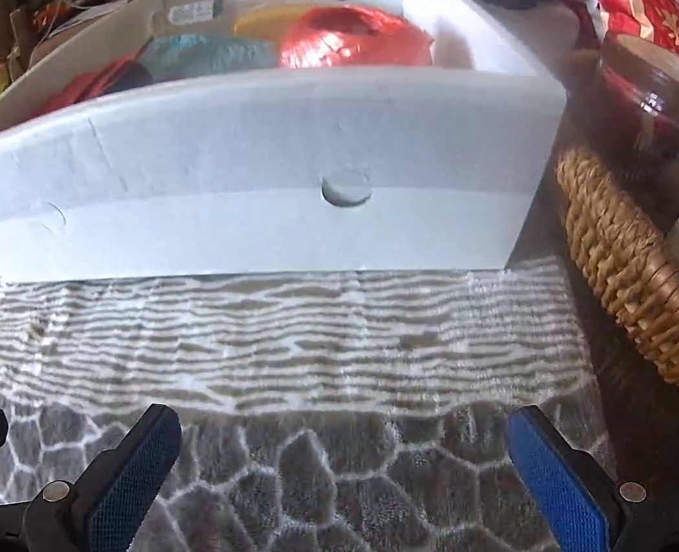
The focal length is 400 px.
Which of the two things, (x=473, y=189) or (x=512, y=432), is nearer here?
(x=512, y=432)

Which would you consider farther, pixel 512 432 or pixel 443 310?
pixel 443 310

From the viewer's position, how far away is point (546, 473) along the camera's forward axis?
7.9cm

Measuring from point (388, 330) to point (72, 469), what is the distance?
0.531ft

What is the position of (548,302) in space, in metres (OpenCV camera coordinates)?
(0.101, 0.012, 0.174)

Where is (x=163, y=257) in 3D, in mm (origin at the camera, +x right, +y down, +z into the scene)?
(-87, -10, 184)

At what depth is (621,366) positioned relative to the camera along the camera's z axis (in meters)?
0.151

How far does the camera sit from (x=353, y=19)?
0.676 ft

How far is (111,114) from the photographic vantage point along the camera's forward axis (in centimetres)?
12.0

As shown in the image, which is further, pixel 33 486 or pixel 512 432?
pixel 33 486

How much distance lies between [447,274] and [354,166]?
0.076 metres

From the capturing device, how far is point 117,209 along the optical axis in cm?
15.7

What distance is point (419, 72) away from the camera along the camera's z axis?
117 mm

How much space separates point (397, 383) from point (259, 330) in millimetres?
66

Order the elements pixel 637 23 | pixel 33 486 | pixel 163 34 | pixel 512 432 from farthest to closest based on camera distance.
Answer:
pixel 163 34
pixel 637 23
pixel 33 486
pixel 512 432

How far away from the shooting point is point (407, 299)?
18.2 cm

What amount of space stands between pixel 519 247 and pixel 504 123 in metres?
0.090

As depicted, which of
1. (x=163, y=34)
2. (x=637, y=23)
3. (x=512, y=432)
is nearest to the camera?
(x=512, y=432)

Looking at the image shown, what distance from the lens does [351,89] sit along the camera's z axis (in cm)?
11.8

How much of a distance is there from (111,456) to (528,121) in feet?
0.524

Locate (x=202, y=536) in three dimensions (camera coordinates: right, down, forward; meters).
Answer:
(-0.052, 0.098, 0.121)

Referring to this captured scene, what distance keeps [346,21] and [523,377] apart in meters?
0.216

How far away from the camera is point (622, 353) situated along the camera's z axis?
15.5cm
